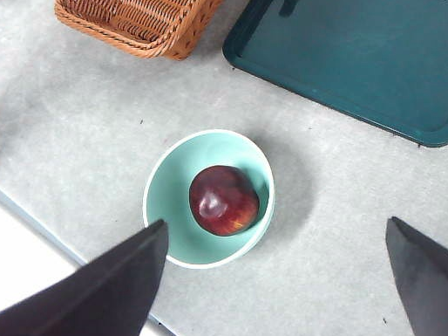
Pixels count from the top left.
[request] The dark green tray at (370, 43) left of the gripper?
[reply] no
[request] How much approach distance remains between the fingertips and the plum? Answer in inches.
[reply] 7.2 inches along the approach axis.
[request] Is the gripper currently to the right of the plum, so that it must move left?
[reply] yes
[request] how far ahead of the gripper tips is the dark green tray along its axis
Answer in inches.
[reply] The dark green tray is 12.1 inches ahead.
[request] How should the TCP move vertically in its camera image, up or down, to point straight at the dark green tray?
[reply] Move up in the image.
